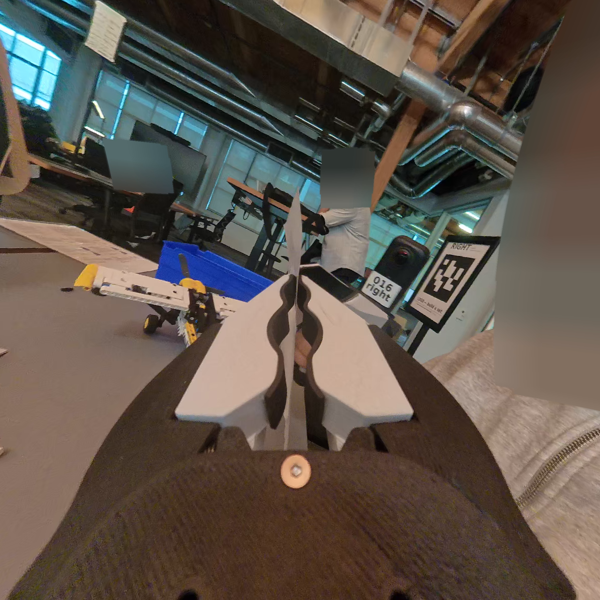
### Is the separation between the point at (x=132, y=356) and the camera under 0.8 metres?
Yes

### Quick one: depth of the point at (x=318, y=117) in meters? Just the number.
4.11

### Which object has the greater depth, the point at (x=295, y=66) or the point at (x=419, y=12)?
point at (x=295, y=66)

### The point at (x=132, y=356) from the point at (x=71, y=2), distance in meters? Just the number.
6.75

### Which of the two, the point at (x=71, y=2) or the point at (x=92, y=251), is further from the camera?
point at (x=71, y=2)

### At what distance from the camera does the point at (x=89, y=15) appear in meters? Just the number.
4.16

